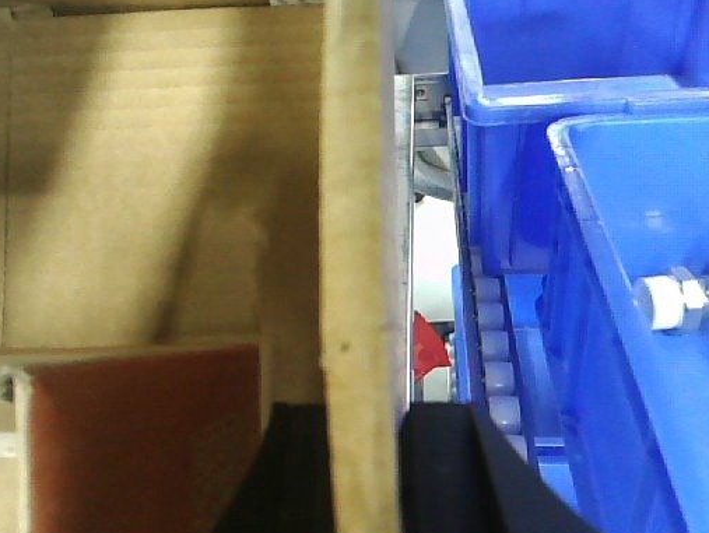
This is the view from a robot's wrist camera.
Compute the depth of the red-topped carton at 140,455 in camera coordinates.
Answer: It's 18.0 centimetres away.
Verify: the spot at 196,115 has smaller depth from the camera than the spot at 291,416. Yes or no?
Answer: No
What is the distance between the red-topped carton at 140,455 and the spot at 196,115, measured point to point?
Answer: Approximately 14.9 centimetres.
